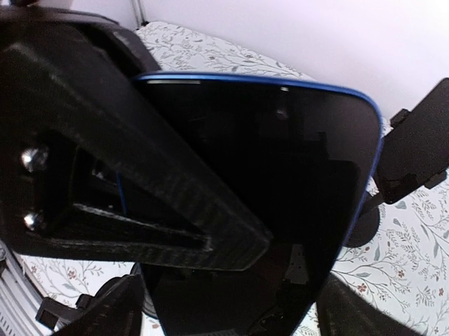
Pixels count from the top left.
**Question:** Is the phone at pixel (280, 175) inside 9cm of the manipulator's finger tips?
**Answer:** Yes.

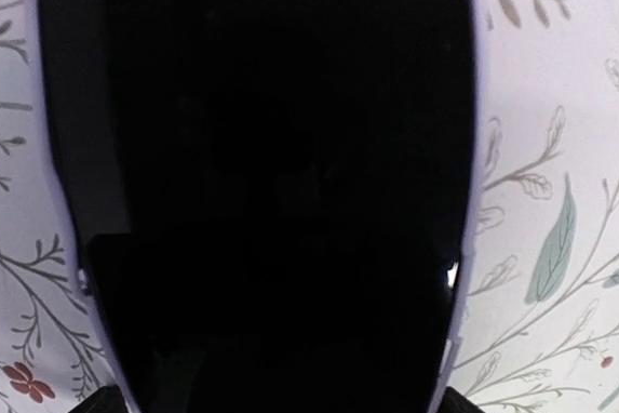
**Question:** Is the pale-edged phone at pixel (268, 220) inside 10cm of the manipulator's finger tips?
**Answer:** Yes.

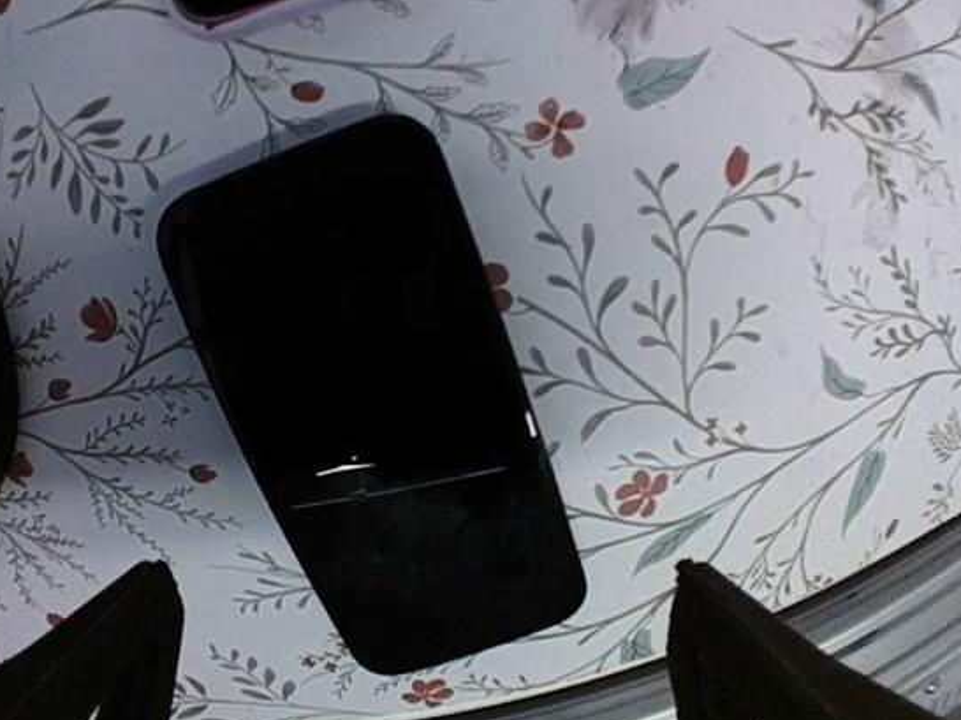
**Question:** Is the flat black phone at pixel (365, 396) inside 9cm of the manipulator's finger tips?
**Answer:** Yes.

